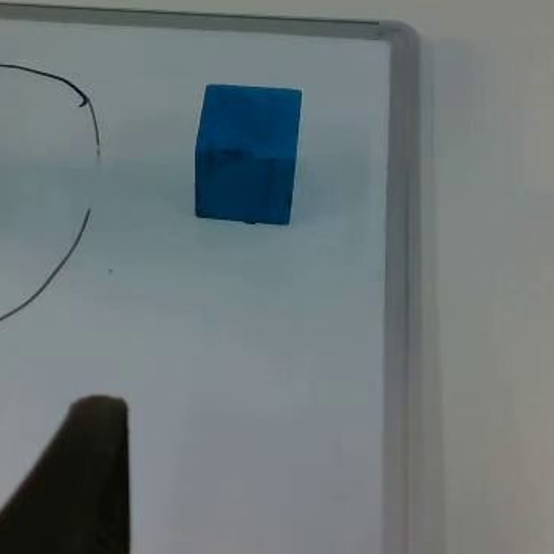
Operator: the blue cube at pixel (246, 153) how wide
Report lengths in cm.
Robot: 4.7 centimeters
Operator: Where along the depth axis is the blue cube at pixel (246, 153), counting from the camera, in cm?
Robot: 44.2 centimeters
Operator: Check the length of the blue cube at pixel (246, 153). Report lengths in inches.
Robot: 2.7 inches
